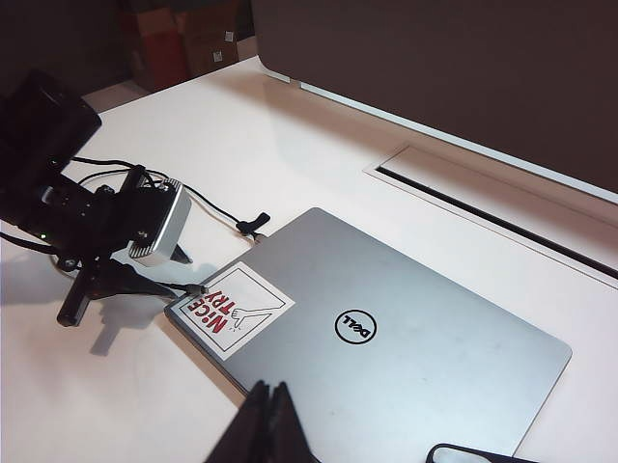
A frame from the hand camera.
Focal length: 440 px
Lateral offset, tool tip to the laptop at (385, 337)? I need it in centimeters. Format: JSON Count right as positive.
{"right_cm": 7.1}
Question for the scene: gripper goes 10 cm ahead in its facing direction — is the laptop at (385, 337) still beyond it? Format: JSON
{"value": true}
